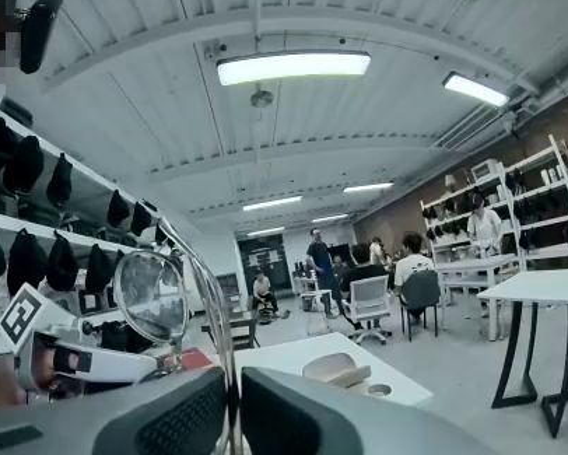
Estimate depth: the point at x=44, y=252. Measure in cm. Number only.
44.1
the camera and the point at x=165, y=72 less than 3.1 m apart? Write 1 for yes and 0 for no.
1
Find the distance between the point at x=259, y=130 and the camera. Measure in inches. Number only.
96.1
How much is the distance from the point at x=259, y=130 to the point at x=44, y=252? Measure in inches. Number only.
94.5
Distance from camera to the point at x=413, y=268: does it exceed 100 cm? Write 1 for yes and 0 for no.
1
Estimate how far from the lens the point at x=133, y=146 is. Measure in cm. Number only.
208.6
